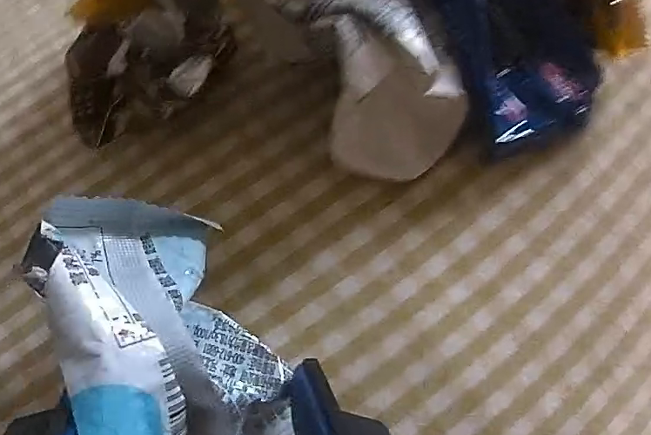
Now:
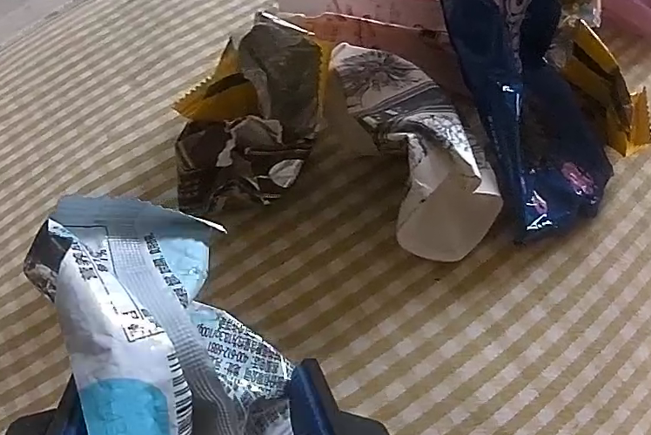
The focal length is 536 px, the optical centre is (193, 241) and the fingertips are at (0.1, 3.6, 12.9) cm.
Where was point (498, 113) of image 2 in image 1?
[458, 0]
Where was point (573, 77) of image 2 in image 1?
out of view
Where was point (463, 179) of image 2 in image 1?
[412, 75]
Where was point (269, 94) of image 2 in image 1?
out of view
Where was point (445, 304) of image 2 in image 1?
[398, 233]
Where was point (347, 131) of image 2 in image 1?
[269, 28]
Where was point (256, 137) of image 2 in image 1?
[154, 35]
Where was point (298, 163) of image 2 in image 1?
[207, 63]
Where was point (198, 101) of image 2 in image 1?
[92, 3]
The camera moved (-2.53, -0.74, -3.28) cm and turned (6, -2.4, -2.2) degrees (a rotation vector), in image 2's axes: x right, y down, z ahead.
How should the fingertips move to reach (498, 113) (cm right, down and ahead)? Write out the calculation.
In image 1: (458, 0)
Lens distortion: too large to triangulate
Depth by eye ~ 16.7 cm
Right of the camera ~ 11.0 cm
Down from the camera ~ -4.6 cm
Offset = (right, down, depth) - fingertips = (11.0, -4.6, 16.7) - (0.1, 3.6, 12.9) = (10.9, -8.2, 3.8) cm
Would the fingertips close on that exact spot? no
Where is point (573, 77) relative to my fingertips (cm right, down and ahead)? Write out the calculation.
In image 1: out of view, so can't triangulate
Depth by eye ~ 17.4 cm
Right of the camera ~ 15.8 cm
Down from the camera ~ -6.8 cm
Offset = (right, down, depth) - fingertips = (15.8, -6.8, 17.4) - (0.1, 3.6, 12.9) = (15.7, -10.4, 4.5) cm
Would the fingertips close on that exact spot? no
